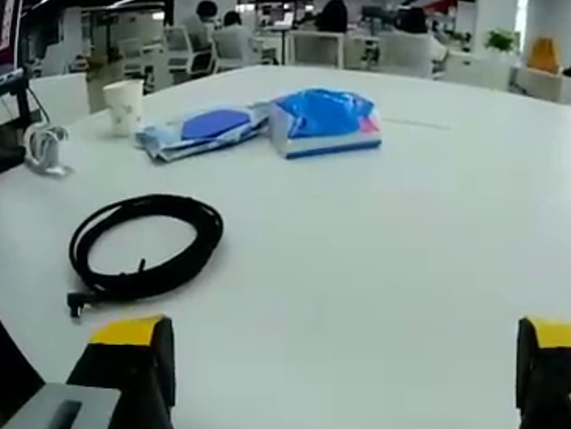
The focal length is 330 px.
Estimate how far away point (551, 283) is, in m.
0.21
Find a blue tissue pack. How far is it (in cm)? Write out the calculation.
Position in the image: (314, 122)
Edge pixels: (319, 89), (328, 152)
Span in the image = sqrt((328 - 319)**2 + (152 - 89)**2) = 64 px
Physical span ~ 8.5 cm
Depth = focal length * physical span / span in the image = 330 * 8.5 / 64 = 43.8 cm
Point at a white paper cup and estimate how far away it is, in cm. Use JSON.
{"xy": [124, 95], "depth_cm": 44.3}
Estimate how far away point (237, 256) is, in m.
0.24
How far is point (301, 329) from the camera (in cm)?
17.9
